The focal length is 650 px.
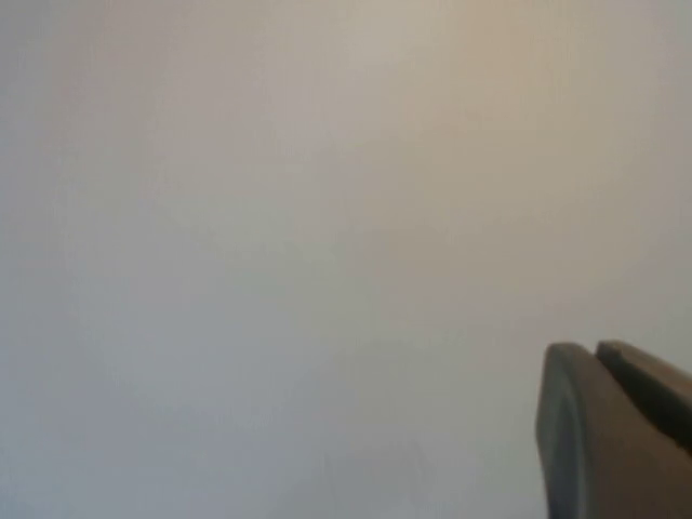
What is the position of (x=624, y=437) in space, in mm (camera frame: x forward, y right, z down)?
(83, 35, 21)

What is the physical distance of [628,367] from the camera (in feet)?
0.339

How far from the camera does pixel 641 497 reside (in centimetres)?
6.9

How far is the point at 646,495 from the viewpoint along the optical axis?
0.070 m

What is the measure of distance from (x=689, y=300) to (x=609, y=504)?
30.1cm

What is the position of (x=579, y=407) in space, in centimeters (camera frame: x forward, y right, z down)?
(9.4, 3.3, 1.9)

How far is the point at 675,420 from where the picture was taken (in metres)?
0.091

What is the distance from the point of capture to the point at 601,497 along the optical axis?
0.227 feet

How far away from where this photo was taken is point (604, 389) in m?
0.095

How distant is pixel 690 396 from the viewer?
0.093 meters

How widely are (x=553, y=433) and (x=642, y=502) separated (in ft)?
0.144

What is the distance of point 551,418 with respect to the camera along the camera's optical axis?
113 mm

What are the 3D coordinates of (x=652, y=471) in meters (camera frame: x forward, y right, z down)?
(0.075, 0.035, 0.022)

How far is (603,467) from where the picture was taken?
0.076 m
